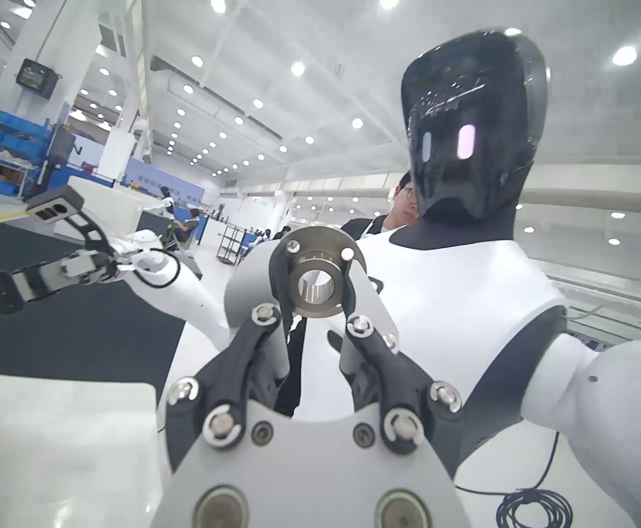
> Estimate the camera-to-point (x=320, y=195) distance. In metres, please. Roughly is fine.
Roughly 7.6 meters.
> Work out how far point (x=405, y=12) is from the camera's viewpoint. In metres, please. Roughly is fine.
It's 2.9 meters away.
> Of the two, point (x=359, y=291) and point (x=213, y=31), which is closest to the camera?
Going with point (x=359, y=291).
